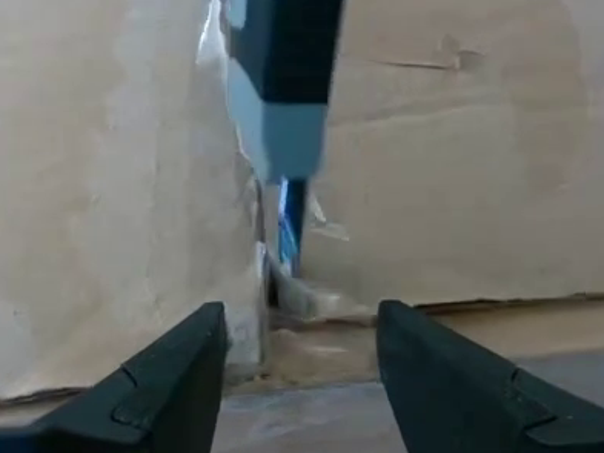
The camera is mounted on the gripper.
Would you say point 540,165 lies more than 80 mm from where the camera is? Write 1 for yes and 0 for no. Answer: 1
Estimate the distance from the camera to point 437,91. Answer: Approximately 190 mm.
Based on this photo, what's the distance between point 126,390 and point 437,91? Answer: Approximately 162 mm.
So how far away from us is point 507,407 in this picture? Answer: Approximately 64 mm.
